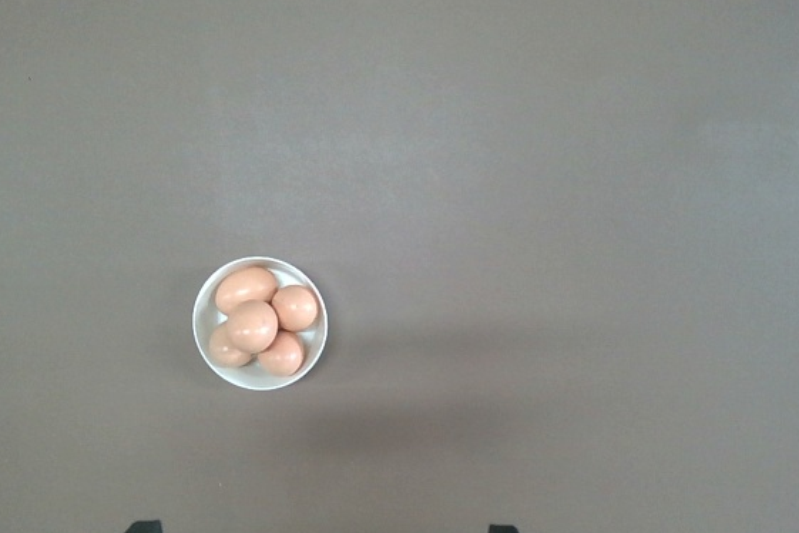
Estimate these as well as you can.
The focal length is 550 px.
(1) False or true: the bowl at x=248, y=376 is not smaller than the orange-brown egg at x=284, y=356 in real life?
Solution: True
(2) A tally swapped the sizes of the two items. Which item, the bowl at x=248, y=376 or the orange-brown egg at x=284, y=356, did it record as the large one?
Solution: The orange-brown egg
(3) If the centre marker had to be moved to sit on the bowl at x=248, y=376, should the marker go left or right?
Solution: Left
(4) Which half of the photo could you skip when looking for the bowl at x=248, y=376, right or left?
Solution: Right
